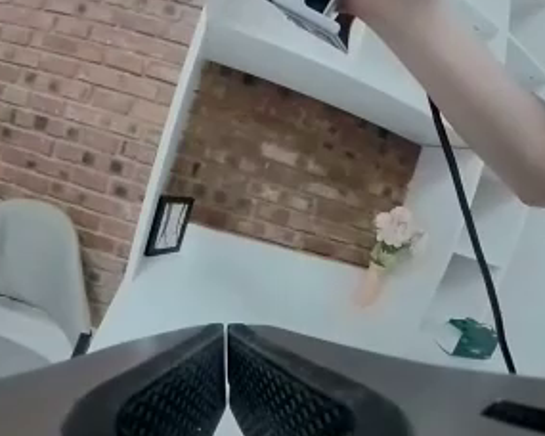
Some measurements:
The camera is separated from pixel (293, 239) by 0.919 m.
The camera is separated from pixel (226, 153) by 0.793 m.
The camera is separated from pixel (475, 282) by 0.858 m.
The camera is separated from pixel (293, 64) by 0.541 m.
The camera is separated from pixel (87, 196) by 0.724 m.
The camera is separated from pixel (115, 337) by 0.365 m.
